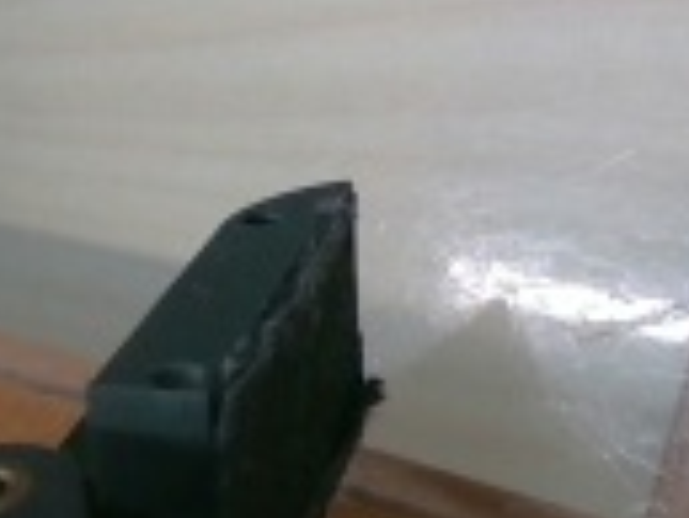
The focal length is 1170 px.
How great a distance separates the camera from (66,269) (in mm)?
206

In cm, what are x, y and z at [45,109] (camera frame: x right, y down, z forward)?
(-5.2, -2.7, 21.9)

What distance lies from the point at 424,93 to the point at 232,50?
4.0cm

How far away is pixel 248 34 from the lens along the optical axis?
0.634ft

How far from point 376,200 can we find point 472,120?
0.018 m

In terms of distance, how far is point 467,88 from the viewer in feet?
0.540

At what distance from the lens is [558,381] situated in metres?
0.146

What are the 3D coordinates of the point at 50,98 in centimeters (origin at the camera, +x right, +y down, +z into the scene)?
(-5.1, -2.9, 21.9)

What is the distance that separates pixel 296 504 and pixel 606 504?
0.067 m

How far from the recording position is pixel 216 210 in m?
0.188

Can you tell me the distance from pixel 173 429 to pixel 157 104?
0.455 ft

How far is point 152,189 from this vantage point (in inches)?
7.81

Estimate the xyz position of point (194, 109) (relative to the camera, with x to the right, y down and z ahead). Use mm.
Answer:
(-23, -25, 196)

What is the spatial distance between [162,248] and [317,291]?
4.39 inches

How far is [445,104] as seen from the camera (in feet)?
0.545

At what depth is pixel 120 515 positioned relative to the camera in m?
0.072

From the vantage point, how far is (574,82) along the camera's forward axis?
0.505ft
